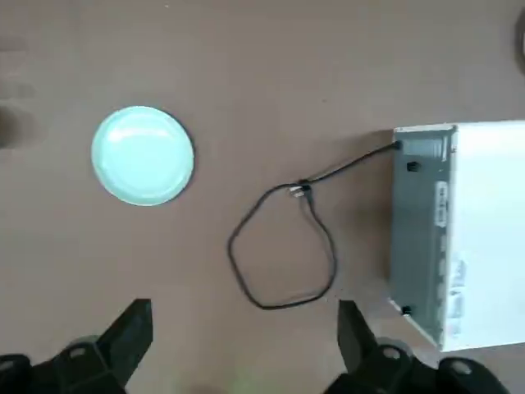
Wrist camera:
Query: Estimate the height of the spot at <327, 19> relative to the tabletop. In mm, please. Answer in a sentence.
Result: It's 0 millimetres up.
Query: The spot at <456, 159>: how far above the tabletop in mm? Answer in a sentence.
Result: Its height is 200 millimetres.
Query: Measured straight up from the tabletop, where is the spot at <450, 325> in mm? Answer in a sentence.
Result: Its height is 203 millimetres.
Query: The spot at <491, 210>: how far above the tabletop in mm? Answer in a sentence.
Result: Its height is 201 millimetres.
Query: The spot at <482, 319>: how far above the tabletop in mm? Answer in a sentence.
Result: It's 204 millimetres up.
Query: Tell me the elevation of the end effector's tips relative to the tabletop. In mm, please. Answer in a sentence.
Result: The tips are 480 millimetres up.
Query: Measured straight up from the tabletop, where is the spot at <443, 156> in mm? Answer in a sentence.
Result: It's 181 millimetres up.
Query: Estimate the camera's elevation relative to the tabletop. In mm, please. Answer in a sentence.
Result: The camera is at 623 millimetres.
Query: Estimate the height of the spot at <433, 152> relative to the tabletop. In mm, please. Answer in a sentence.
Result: Its height is 156 millimetres.
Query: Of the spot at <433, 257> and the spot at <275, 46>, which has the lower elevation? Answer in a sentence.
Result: It's the spot at <275, 46>.
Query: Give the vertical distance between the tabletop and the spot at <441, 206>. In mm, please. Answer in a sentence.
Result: It's 182 millimetres up.
